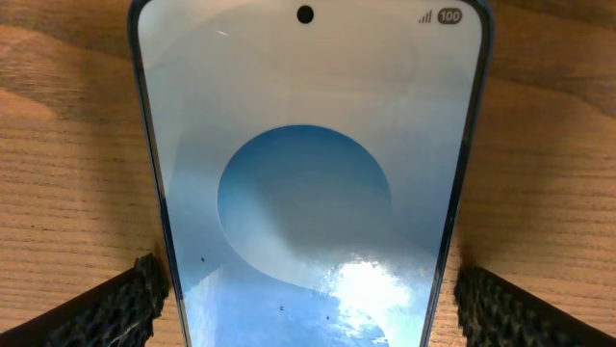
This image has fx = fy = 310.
What is the current distance between the fingertips and the phone @ x=311, y=95 in centimeters? Return JSON.
Answer: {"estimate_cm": 5.8}
